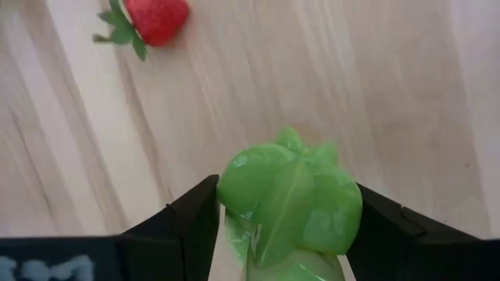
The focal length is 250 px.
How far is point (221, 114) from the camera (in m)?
0.165
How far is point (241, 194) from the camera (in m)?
0.085
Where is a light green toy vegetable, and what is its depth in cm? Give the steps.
Position in the image: (289, 194)
Endpoints: (223, 204), (362, 204)
Size in pixels = 362 − 223 = 139 px
True size ≈ 4.5 cm
Distance = focal length × true size / size in pixels = 250 × 4.5 / 139 = 8.1 cm
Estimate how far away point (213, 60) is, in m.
0.159
